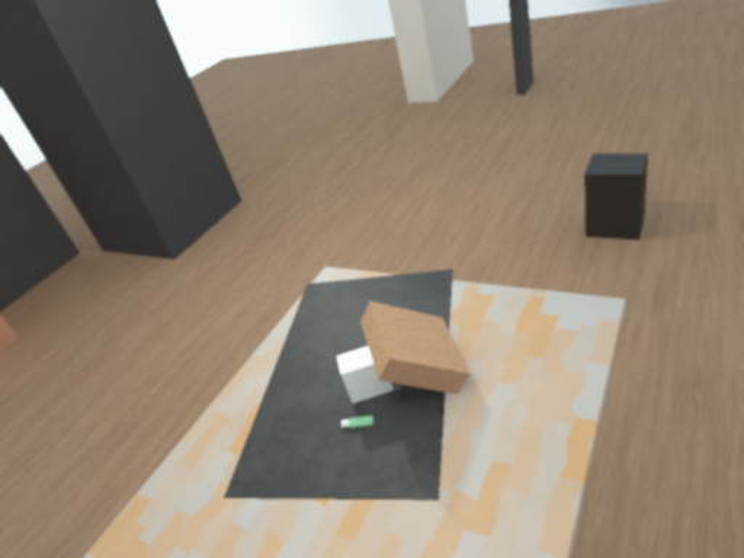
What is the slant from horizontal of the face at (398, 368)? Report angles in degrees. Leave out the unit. 89
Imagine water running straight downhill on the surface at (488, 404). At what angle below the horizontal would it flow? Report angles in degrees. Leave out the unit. 0
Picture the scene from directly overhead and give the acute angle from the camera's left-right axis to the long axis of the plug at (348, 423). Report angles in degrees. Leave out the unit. 1
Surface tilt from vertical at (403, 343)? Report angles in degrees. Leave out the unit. 53
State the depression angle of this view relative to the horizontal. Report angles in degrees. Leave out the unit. 35
